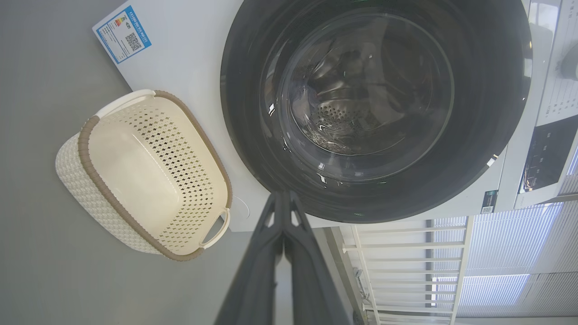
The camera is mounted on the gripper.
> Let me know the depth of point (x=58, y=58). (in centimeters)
about 34.7 cm
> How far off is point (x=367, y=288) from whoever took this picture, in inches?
about 79.1 in
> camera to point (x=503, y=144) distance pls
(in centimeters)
about 31.4 cm
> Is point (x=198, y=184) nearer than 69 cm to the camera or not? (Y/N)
Y
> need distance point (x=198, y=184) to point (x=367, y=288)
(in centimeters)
about 209.4 cm
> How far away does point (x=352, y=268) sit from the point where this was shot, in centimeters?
about 189.3 cm
